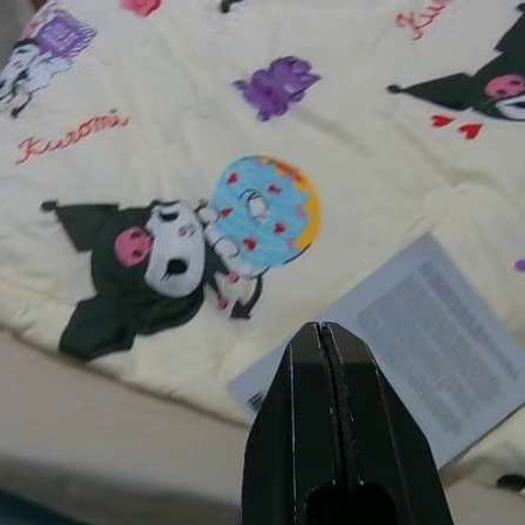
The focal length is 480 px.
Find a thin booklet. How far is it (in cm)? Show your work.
Pixel: (449, 357)
Edges: (371, 275), (494, 426)
Apparent size = √((494 - 371)² + (426 - 275)²) = 195 px
Physical size ≈ 14.0 cm
Distance = focal length × physical size / apparent size = 480 × 14.0 / 195 = 34.5 cm
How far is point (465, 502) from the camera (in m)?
0.356
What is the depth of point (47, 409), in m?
0.438
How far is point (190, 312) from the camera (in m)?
0.440
